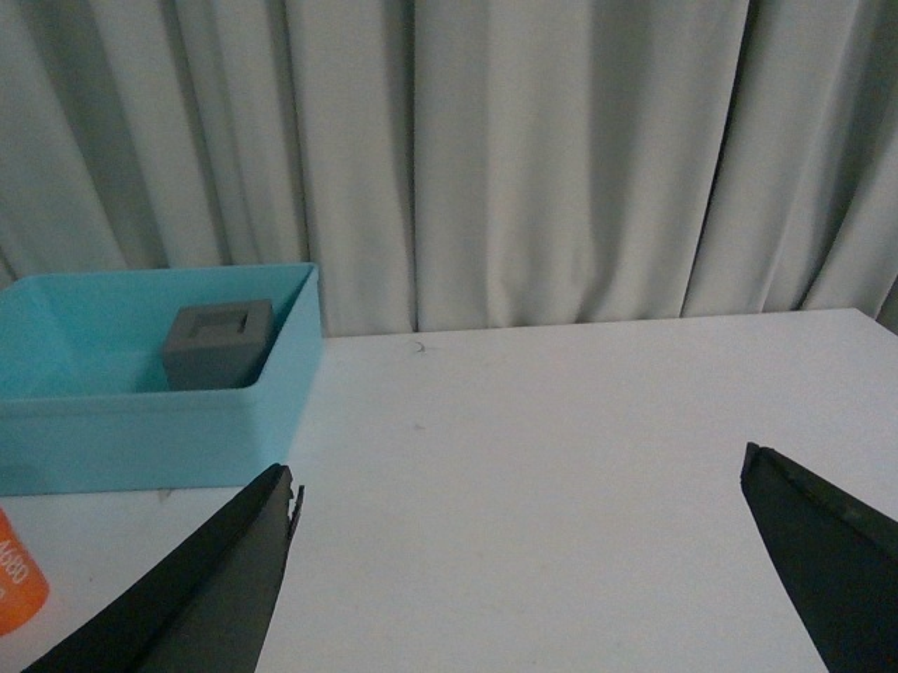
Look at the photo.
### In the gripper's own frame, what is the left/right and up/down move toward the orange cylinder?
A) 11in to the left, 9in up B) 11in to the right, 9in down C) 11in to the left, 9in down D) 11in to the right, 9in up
C)

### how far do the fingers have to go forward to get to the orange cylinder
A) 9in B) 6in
B)

